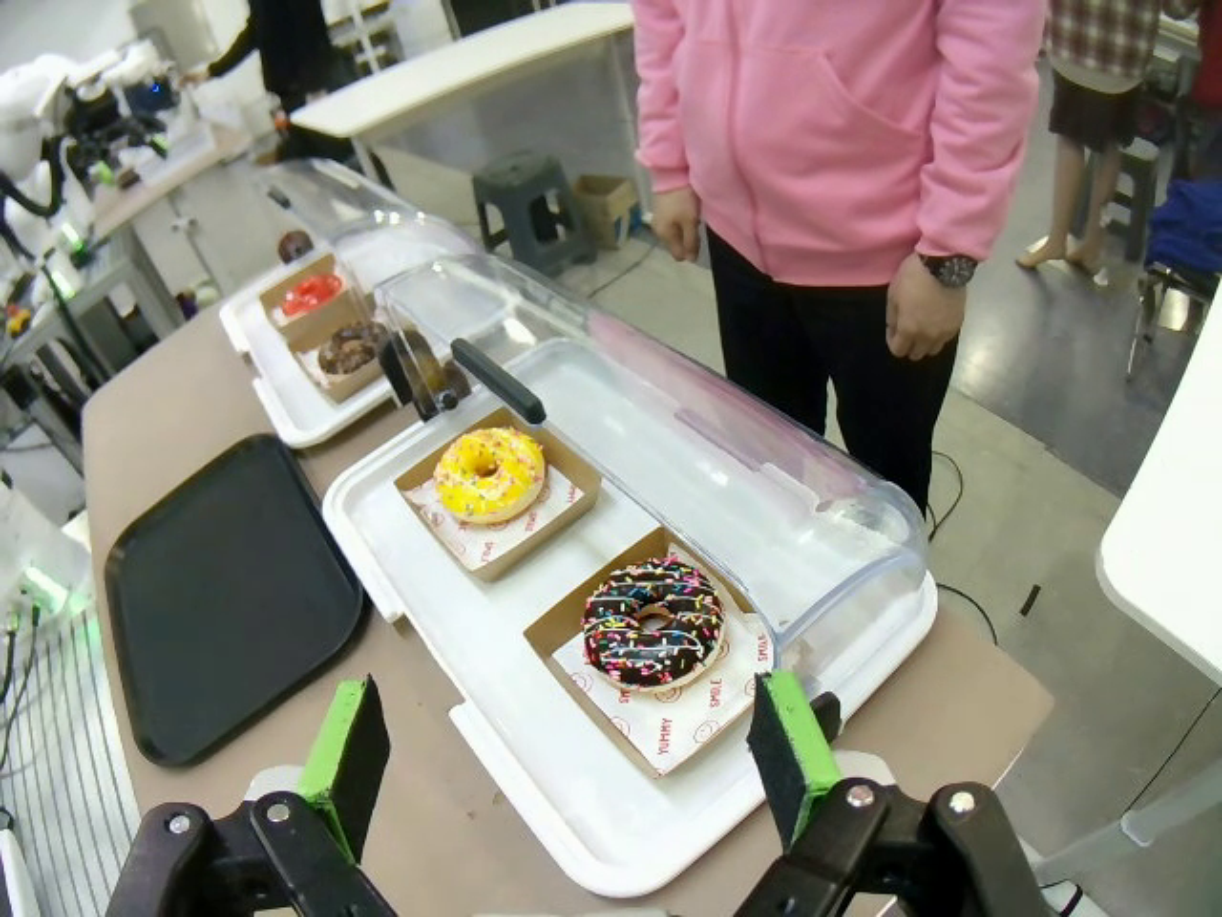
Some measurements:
> Measuring x from the photo's centre, increasing to the left, is the black tray seen at 235,597's horizontal error negative or positive?
positive
> If the black tray seen at 235,597 were shoved to the left across the picture, would it head toward the middle or the edge?
the edge
